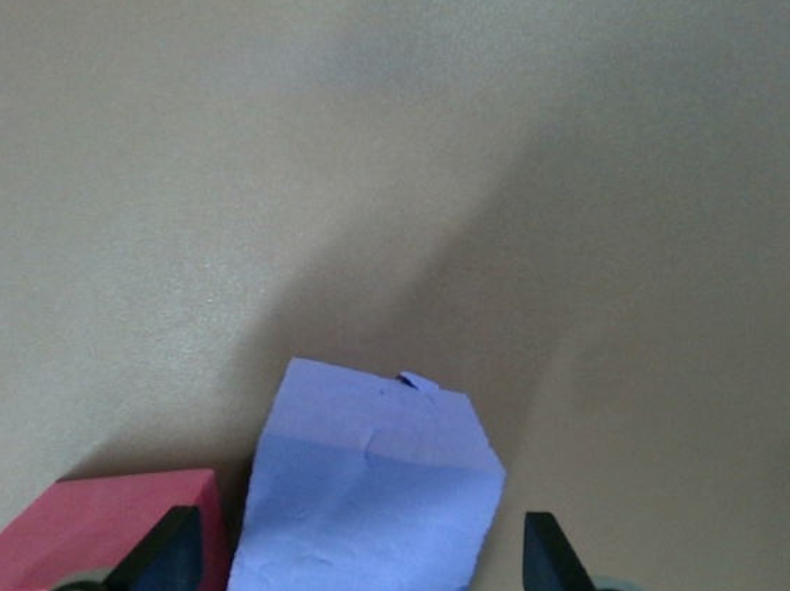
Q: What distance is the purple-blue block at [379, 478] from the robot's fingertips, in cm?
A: 3.9 centimeters
